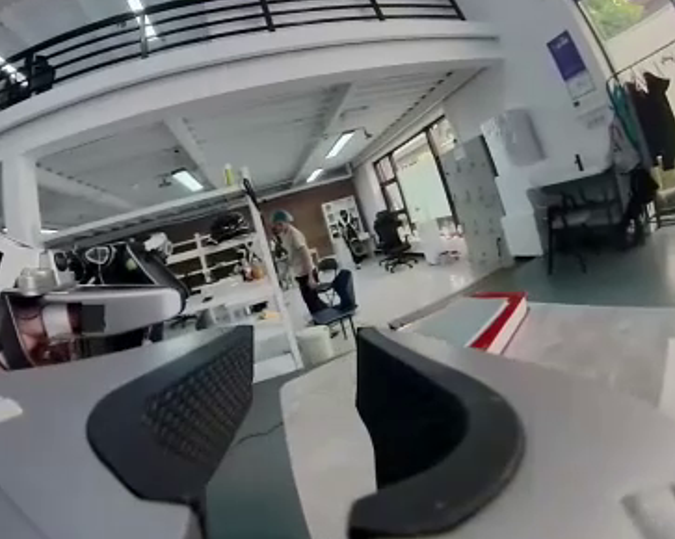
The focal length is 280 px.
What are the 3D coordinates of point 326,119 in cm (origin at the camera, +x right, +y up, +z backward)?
(-12.4, 207.7, -353.8)

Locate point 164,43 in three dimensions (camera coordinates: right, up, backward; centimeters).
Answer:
(-175.7, 220.6, -189.0)

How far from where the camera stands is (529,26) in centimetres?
204.7

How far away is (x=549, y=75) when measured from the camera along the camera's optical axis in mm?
2195

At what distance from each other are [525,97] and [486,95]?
60.6 centimetres

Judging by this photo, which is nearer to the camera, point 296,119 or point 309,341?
point 309,341

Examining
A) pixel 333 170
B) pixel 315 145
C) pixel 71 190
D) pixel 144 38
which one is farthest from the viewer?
pixel 333 170

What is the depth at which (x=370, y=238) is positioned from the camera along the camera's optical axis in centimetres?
582.5

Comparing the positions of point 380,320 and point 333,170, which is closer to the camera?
point 380,320

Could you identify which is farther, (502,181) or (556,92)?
(502,181)

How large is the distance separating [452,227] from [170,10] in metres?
5.28

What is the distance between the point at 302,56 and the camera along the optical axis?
77.99 inches

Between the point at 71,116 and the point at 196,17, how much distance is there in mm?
1643

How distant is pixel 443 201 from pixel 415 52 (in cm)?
302.9

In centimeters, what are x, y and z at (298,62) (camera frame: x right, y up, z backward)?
(-31.2, 178.6, -197.8)

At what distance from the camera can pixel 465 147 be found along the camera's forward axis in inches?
131.40

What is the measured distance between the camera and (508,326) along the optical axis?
595 millimetres

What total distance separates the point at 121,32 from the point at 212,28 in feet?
3.25

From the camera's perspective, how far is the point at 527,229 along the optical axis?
2.94m

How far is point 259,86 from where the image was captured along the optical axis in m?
1.93

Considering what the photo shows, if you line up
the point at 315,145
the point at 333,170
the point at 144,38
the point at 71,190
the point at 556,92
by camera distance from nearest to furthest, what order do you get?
1. the point at 144,38
2. the point at 556,92
3. the point at 71,190
4. the point at 315,145
5. the point at 333,170

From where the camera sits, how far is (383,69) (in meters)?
2.27

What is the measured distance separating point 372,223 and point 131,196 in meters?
4.68
